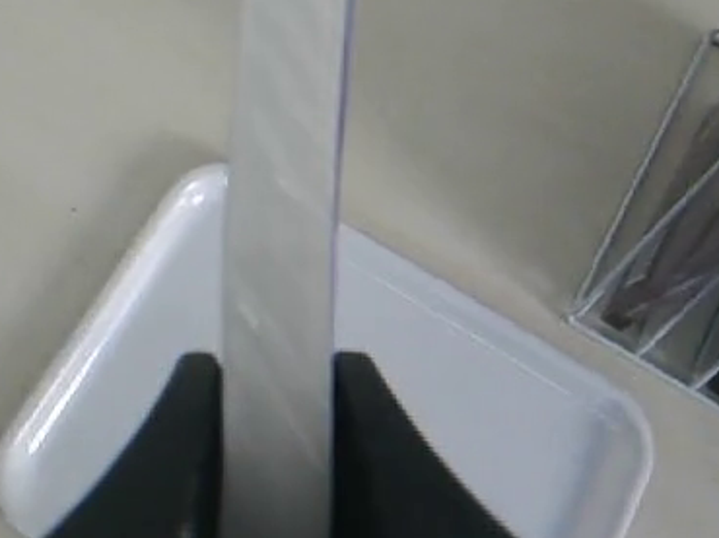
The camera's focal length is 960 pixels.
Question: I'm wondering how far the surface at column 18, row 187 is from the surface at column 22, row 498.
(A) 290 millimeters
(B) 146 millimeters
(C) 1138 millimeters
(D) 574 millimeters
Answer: (B) 146 millimeters

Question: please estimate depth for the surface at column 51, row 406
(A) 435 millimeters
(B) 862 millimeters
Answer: (A) 435 millimeters

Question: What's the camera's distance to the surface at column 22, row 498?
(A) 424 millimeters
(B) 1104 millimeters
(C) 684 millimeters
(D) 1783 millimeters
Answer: (A) 424 millimeters

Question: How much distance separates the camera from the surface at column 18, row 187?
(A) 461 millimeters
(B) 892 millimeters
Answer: (A) 461 millimeters

